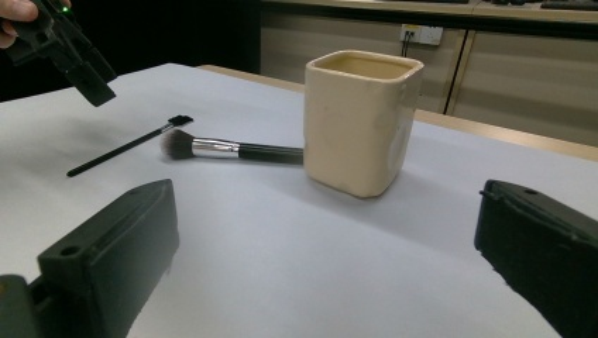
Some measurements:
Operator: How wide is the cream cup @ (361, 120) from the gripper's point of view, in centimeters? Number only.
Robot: 9.3
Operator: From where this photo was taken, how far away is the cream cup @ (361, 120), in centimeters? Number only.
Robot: 23.1
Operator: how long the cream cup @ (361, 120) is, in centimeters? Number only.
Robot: 13.2
